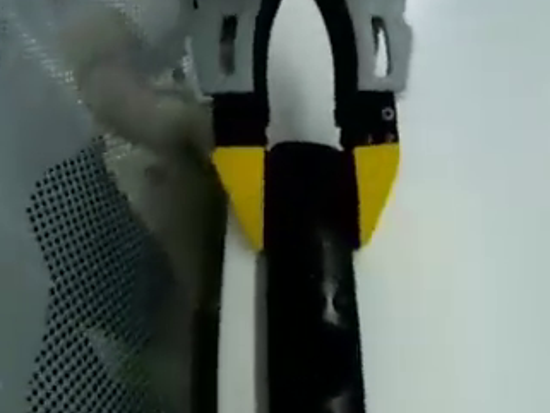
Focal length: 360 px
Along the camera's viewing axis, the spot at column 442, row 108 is 22.1 centimetres out.
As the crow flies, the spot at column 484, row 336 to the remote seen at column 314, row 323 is 8.3 centimetres.
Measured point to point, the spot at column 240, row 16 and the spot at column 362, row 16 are 4.9 centimetres apart.
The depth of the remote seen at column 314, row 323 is 13.6 centimetres.
